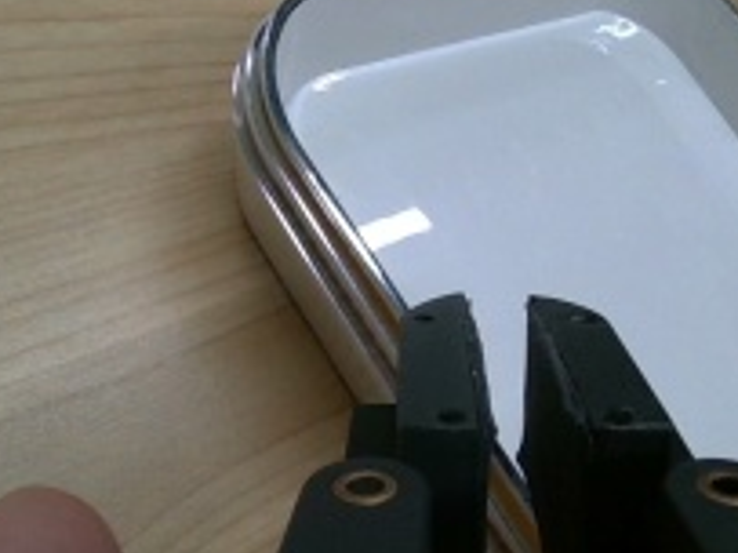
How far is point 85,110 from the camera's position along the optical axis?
0.142 metres

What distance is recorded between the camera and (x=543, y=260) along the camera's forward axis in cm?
17.0

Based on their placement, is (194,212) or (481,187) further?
(481,187)

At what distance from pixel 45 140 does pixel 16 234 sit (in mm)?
19

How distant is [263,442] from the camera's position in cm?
12.8

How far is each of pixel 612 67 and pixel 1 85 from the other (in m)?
0.146

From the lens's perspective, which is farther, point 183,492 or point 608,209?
point 608,209

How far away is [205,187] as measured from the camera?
14.6 centimetres

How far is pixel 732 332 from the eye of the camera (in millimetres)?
181

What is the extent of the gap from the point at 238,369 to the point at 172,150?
0.141 feet

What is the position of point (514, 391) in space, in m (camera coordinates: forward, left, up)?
(0.155, -0.029, -0.023)

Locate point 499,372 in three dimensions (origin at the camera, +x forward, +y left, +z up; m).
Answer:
(0.155, -0.026, -0.019)

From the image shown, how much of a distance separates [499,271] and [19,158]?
0.298ft

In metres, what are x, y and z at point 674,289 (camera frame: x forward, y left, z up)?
(0.181, -0.072, -0.003)

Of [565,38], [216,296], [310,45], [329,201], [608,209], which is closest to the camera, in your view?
[329,201]

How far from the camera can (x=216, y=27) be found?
0.549ft

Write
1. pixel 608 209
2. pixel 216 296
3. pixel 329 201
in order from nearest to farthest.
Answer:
pixel 329 201, pixel 216 296, pixel 608 209

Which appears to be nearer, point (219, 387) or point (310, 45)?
point (219, 387)

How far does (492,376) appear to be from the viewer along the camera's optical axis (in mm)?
154

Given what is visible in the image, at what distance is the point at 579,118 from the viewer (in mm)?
194

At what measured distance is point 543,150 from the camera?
184mm

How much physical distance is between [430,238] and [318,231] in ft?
0.155
